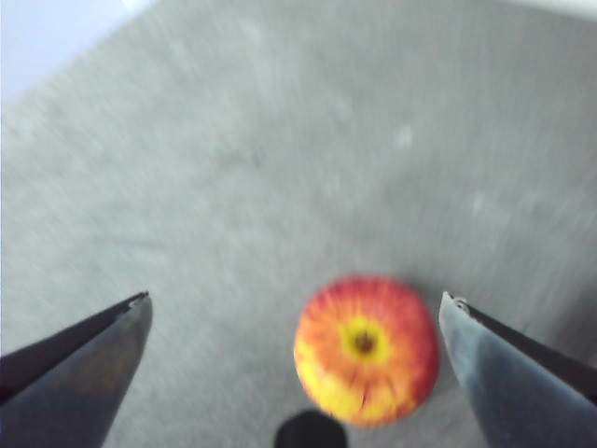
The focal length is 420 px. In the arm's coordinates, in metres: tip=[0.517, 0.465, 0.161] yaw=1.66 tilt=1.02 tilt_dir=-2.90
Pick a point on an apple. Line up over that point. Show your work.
Apple: pixel (367, 352)
Spot straight below the gripper: (338, 365)
Offset right in the picture ≈ 0.013 m
Offset up in the picture ≈ 0.005 m
Picture right, in the arm's axes = (cos(yaw), sin(yaw)) = (cos(1.66), sin(1.66)) = (-0.089, 0.996)
Picture up, in the arm's axes = (-sin(yaw), cos(yaw)) = (-0.996, -0.089)
Move = offset right × picture right + offset up × picture up = 0.013 × (-0.089, 0.996) + 0.005 × (-0.996, -0.089) = (-0.006, 0.013) m
New position = tip + move = (0.517, 0.465) + (-0.006, 0.013) = (0.511, 0.478) m
Distance to move = √((-0.006)² + 0.013²) = 0.014 m
Lined up before the move (within 0.02 m)? 0.014 < 0.02, so yes
